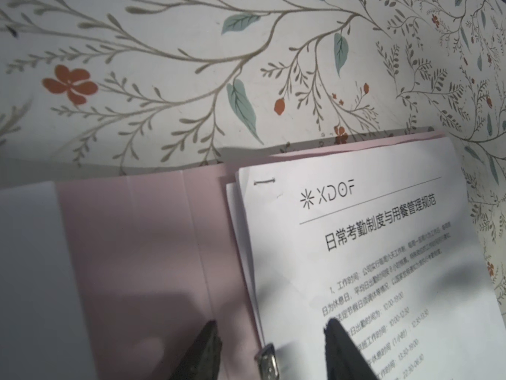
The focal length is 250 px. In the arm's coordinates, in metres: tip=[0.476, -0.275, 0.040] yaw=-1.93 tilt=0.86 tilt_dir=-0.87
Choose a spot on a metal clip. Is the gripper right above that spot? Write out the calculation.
Metal clip: pixel (269, 366)
Where the gripper would land: (248, 326)
Gap right in the image: about 0.009 m
Gap up in the image: about -0.015 m
Image right, in the arm's axes = (cos(yaw), sin(yaw)) = (cos(-1.93), sin(-1.93)) = (-0.352, -0.936)
Image up, in the arm's axes = (-sin(yaw), cos(yaw)) = (0.936, -0.352)
Move = gap right * image right + gap up * image up = 0.009 * (-0.352, -0.936) + (-0.015) * (0.936, -0.352) = (-0.017, -0.003) m
Target = tip + move = (0.476, -0.275) + (-0.017, -0.003) = (0.459, -0.278) m
Distance to move = sqrt((-0.017)^2 + (-0.003)^2) = 0.017 m
Lined up (within 0.02 m)? 0.017 < 0.02, so yes
